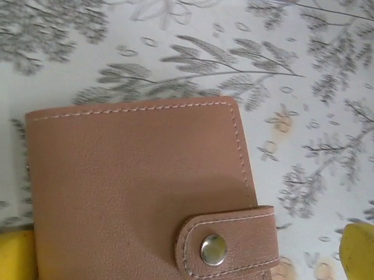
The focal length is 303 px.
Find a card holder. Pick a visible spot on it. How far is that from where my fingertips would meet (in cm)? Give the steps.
Where the fingertips would meet: pixel (189, 242), depth: about 9.4 cm
Card holder: pixel (136, 202), depth: about 9.6 cm
Ahead = object depth - fingertip depth = 9.6 - 9.4 = 0.2 cm
Right of the fingertips: about -1.7 cm
Down from the fingertips: about -1.2 cm
Straight-line distance = sqrt(ahead^2 + right^2 + down^2) = sqrt(0.2^2 + (-1.7)^2 + (-1.2)^2) = 2.1 cm
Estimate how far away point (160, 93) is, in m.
0.121
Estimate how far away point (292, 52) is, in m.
0.152
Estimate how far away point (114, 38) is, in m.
0.117
